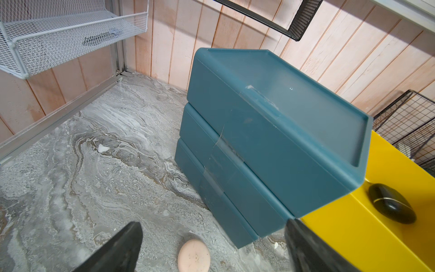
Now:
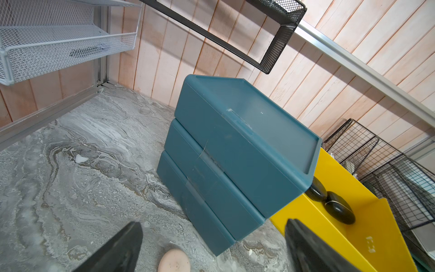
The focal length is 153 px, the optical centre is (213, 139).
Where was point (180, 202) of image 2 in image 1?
[199, 191]
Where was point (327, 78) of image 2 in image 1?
[378, 40]
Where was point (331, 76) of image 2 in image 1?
[385, 36]
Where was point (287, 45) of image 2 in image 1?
[324, 2]
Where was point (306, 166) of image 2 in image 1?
[354, 155]
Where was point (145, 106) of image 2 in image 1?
[163, 92]
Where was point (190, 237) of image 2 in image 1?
[210, 227]
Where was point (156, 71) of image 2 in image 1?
[172, 53]
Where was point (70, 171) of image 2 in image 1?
[93, 160]
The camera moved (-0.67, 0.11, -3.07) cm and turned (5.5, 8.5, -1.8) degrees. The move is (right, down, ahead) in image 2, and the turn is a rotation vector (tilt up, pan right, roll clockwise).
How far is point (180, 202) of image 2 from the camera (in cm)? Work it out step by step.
In image 1: (199, 191)
Lens distortion: small
With the camera's turn undone = (199, 191) rotated by (-5.5, -8.5, 1.8) degrees = (173, 209)
Disparity in x = 173 - 180 = -7 px, too small to triangulate
Estimated depth ≈ 30.4 cm
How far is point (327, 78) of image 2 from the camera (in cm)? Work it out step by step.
In image 1: (378, 40)
Lens distortion: small, but non-square pixels can throw off triangulation
Estimated depth ≈ 50.5 cm
